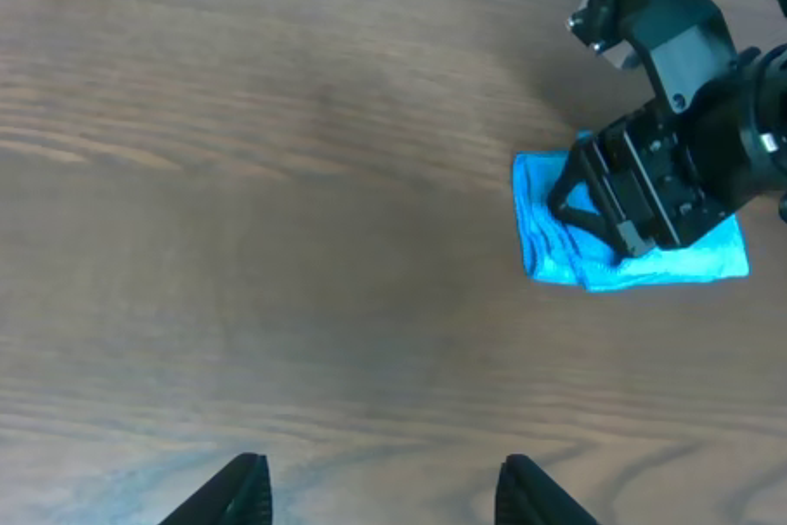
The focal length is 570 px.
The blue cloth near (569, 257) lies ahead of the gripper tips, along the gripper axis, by 28.9 cm.
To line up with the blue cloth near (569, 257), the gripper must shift right.
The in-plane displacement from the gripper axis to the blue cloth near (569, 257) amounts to 13.2 cm to the right and 8.3 cm down.
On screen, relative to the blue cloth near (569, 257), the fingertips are lower.
